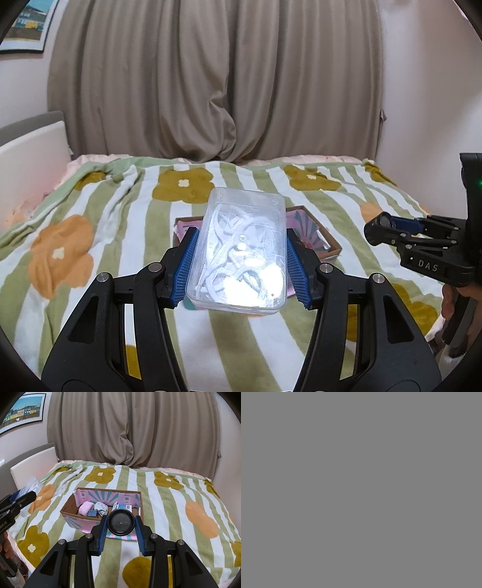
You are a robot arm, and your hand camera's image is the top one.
The distance from the camera to pixel (150, 271) is 0.075 metres.
Checking pixel (204, 261) against pixel (326, 337), the one with less depth is pixel (326, 337).
Straight-line distance, pixel (175, 283) to pixel (148, 287): 0.014 metres.
Checking pixel (196, 286) against pixel (148, 287), the one with less depth is pixel (148, 287).
The estimated depth of pixel (234, 256) from the camera is 0.102 metres.
